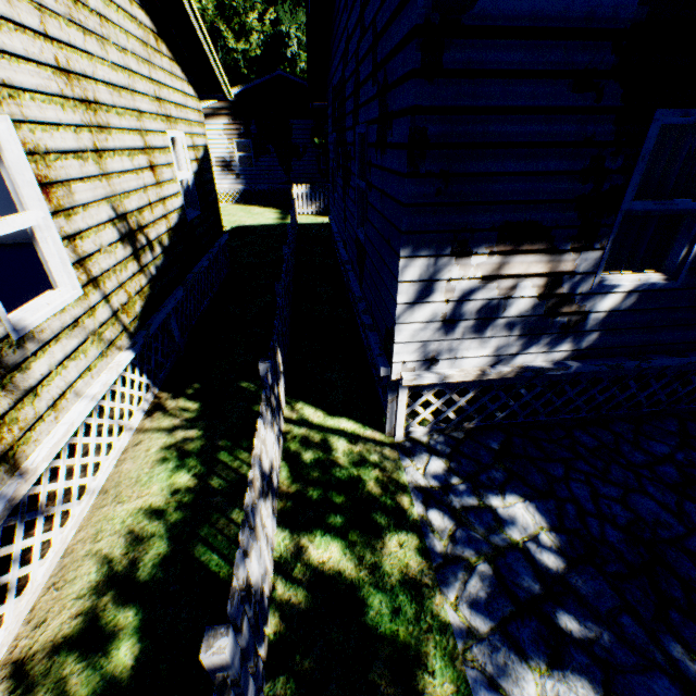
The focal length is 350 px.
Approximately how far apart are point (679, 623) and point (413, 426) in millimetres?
2786

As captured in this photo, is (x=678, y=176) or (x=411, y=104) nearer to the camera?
(x=411, y=104)

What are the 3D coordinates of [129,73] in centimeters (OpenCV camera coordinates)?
(-320, -403, 511)

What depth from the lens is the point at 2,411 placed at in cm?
271

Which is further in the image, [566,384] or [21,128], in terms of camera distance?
[566,384]

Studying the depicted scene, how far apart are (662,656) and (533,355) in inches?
105

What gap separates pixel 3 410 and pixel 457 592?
13.1 ft

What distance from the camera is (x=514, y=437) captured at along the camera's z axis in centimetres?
456

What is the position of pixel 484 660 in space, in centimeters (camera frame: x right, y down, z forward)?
(102, 234, 261)

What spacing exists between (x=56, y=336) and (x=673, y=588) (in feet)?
19.8

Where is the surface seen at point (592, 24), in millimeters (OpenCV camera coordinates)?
(1796, -2381, 2561)

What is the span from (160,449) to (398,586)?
10.7ft

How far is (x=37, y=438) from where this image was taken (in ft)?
9.95

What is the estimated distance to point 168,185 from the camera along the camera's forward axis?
6250 millimetres

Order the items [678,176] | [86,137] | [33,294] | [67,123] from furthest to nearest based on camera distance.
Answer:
[33,294] → [86,137] → [67,123] → [678,176]

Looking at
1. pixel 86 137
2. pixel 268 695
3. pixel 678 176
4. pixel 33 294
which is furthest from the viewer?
pixel 33 294

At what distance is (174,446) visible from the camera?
4488 mm

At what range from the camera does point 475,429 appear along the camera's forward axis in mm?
4672

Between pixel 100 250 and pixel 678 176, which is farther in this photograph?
pixel 100 250

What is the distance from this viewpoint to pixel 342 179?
26.6ft

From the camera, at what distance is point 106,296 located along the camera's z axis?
417cm

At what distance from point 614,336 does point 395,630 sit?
12.6 feet

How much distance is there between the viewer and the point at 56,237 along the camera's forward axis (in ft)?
11.1
